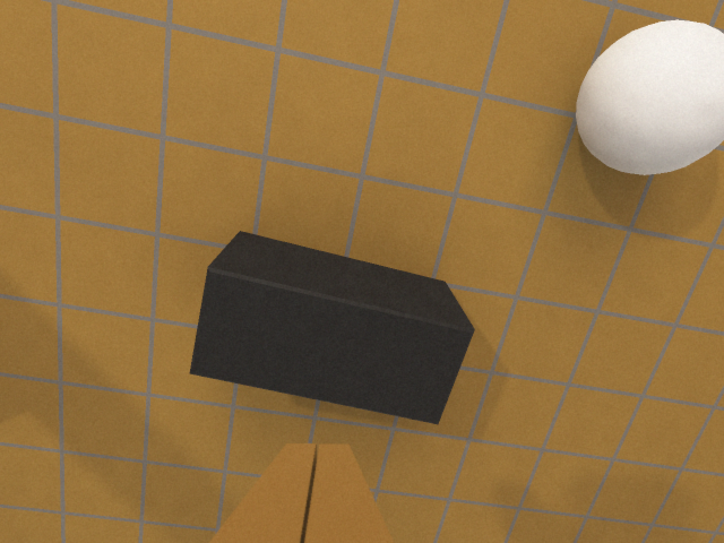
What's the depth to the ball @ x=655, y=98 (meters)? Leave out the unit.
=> 0.183
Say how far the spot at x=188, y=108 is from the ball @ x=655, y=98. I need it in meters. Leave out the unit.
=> 0.216
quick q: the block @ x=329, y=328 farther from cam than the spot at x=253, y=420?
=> no
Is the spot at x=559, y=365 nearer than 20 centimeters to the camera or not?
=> no
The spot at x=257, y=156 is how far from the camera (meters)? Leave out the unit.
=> 0.244
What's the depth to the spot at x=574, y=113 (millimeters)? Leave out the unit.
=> 243
